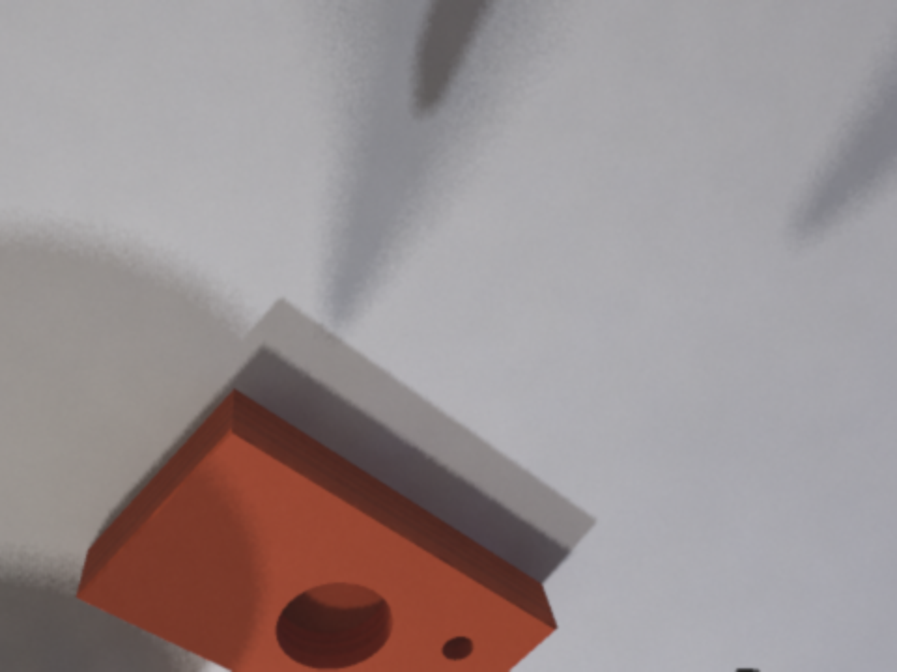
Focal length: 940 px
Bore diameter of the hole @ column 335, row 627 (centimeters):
2.2
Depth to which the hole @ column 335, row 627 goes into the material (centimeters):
1.0
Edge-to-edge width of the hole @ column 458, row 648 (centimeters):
0.6
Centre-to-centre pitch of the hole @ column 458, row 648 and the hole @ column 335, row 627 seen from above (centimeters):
2.5
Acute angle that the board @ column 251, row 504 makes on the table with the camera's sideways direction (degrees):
43
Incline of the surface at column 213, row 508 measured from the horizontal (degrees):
0
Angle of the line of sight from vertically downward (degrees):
30
